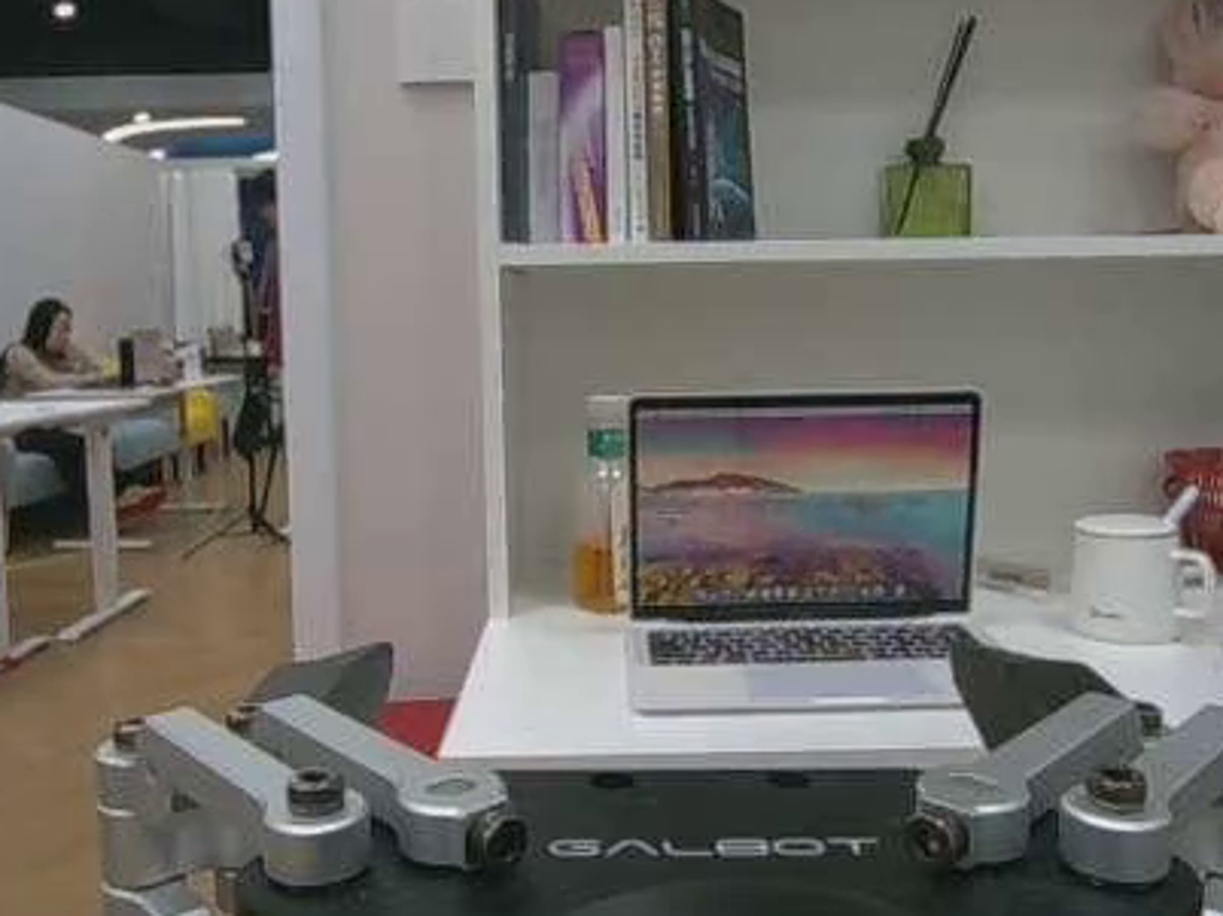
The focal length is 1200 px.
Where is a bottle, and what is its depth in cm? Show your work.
Pixel: (603, 479)
Edge pixels: (600, 397), (600, 610)
Span in the image = 610 - 397 = 213 px
Real span ≈ 20.0 cm
Distance = focal length · real span / span in the image = 1200 · 20.0 / 213 = 112.7 cm
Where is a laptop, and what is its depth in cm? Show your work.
Pixel: (801, 524)
Edge pixels: (631, 552), (972, 552)
Span in the image = 972 - 631 = 341 px
Real span ≈ 29.5 cm
Distance = focal length · real span / span in the image = 1200 · 29.5 / 341 = 103.8 cm
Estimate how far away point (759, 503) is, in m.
1.027
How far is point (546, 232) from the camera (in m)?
1.161
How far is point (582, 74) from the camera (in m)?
1.140
